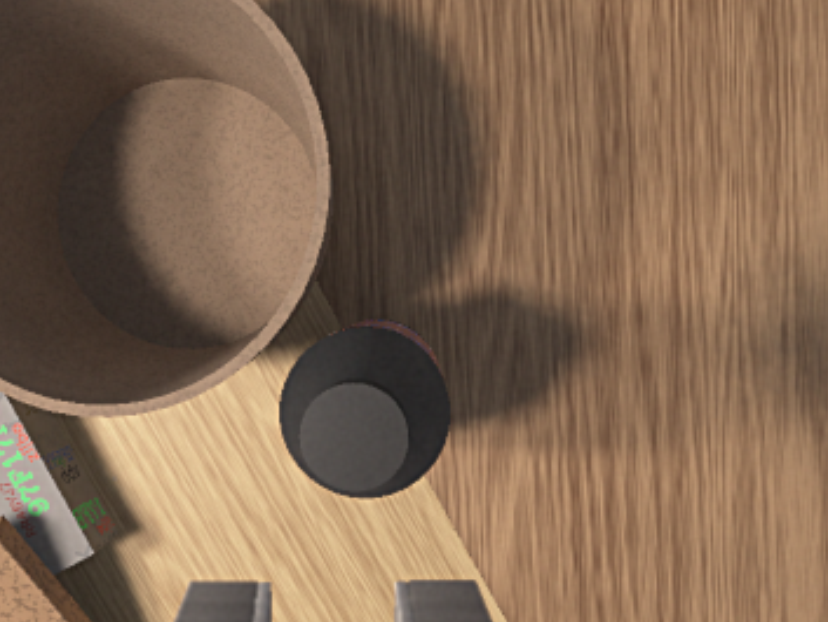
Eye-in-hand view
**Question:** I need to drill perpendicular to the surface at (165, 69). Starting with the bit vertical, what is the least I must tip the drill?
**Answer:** 81 deg

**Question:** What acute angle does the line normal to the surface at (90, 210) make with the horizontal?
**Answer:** 90 deg

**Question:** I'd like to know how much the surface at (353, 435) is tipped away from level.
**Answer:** 0 deg

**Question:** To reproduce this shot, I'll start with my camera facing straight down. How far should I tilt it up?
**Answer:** 1 deg

